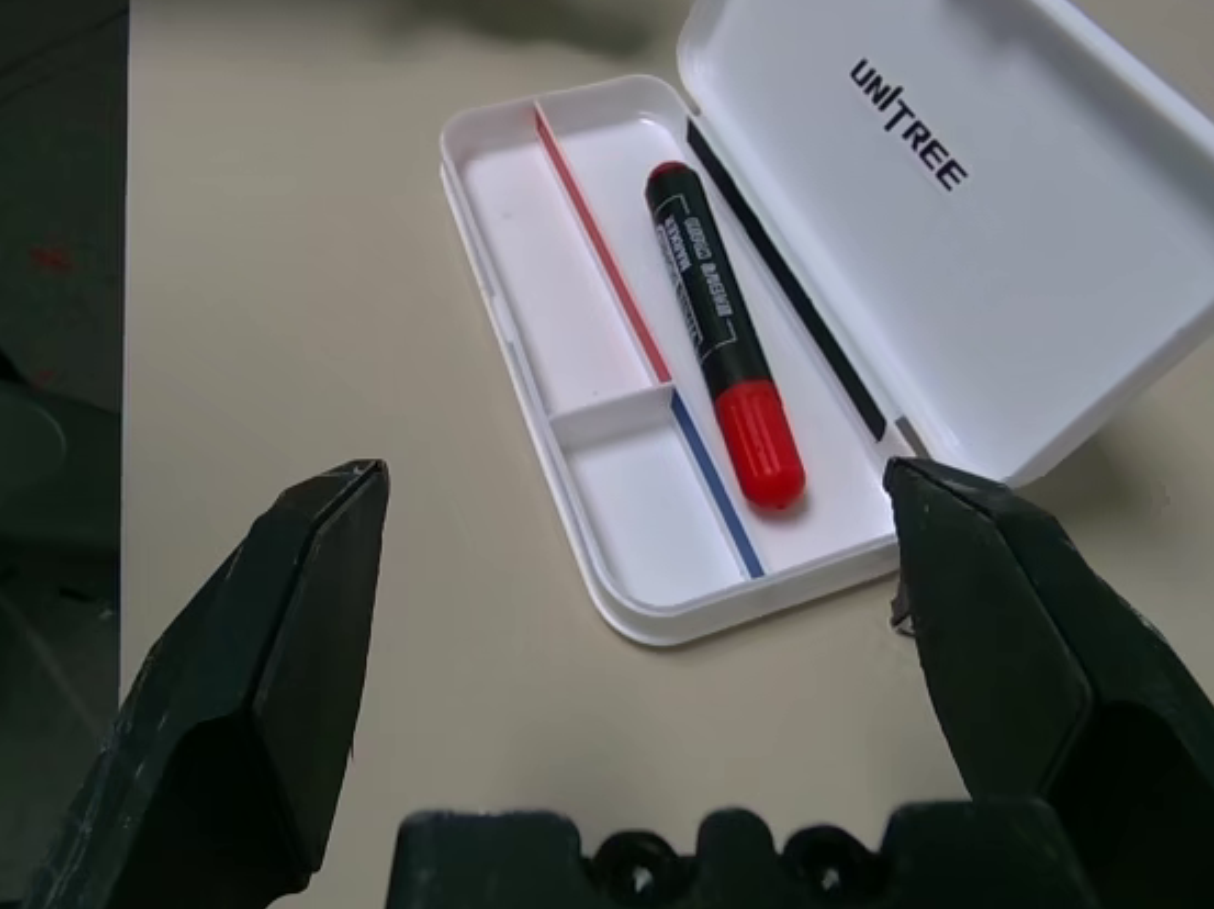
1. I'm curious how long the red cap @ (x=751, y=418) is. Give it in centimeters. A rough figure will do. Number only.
3
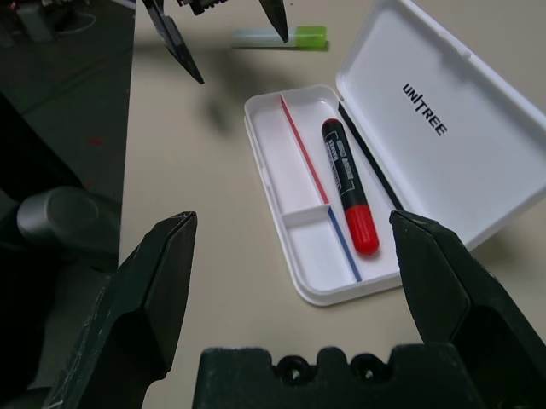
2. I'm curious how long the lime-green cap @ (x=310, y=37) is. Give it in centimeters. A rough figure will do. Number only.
3
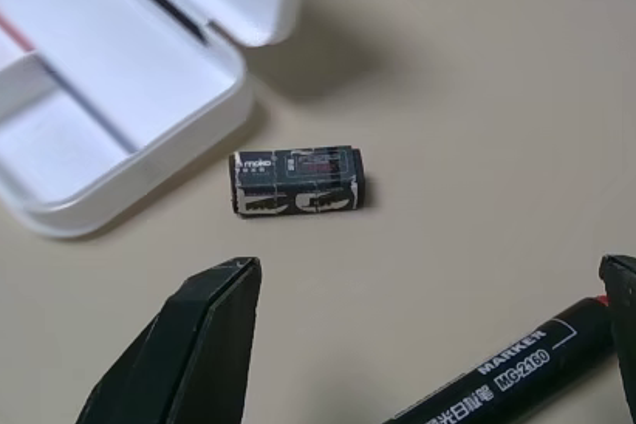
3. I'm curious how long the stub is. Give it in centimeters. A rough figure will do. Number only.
4
